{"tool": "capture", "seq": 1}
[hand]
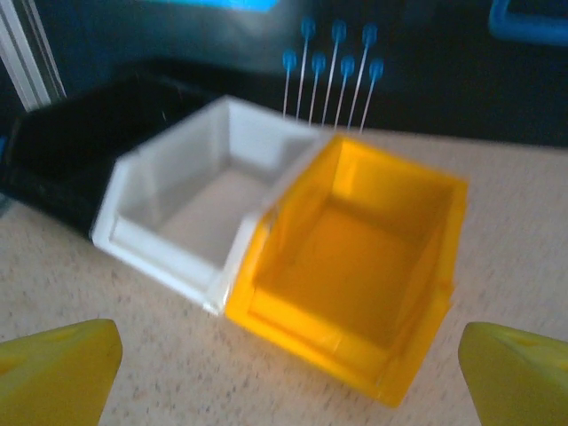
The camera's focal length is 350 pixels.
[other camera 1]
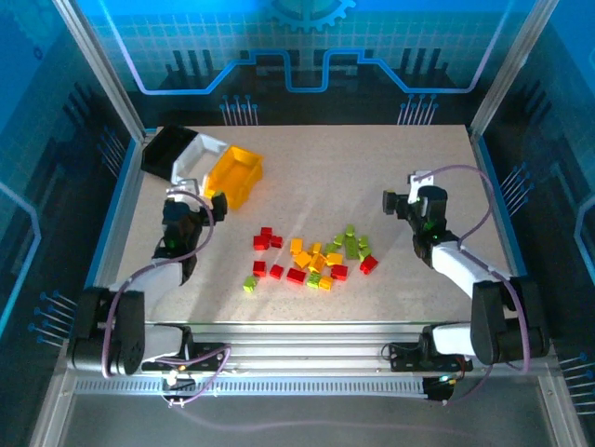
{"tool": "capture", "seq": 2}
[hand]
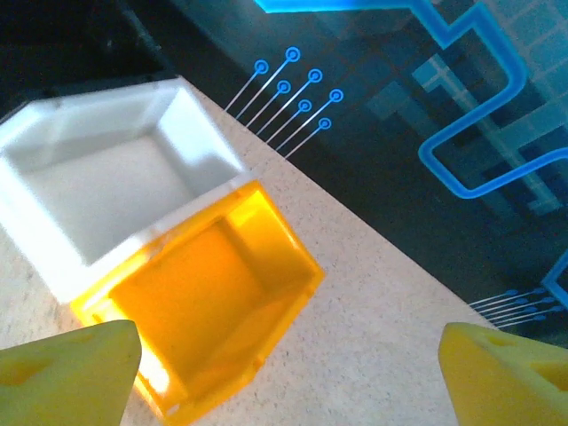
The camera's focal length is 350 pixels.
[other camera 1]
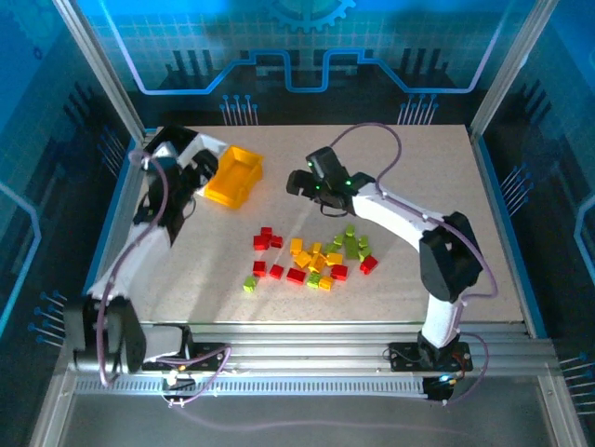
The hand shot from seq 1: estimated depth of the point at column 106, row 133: 37.6 centimeters
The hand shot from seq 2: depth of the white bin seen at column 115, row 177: 33.2 centimeters
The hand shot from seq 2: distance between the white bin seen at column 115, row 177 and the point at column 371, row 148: 32.9 centimeters
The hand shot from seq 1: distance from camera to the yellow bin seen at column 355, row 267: 30.2 centimeters
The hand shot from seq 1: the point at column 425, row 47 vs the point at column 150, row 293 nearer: the point at column 150, row 293
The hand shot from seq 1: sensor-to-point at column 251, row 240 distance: 22.1 centimeters
